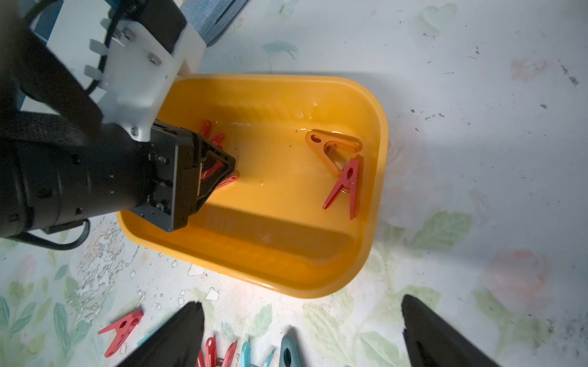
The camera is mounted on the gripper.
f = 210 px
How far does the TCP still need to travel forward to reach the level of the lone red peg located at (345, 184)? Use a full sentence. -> The axial distance from the jaws to the lone red peg located at (345, 184) is 5.0 inches.
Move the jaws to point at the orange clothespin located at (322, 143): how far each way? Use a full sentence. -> Aiming the tool tip at the orange clothespin located at (322, 143) without moving forward requires 1.0 inches right and 1.2 inches up.
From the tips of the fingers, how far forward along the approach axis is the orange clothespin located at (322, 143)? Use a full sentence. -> The approach depth from the fingertips to the orange clothespin located at (322, 143) is about 6.2 inches.
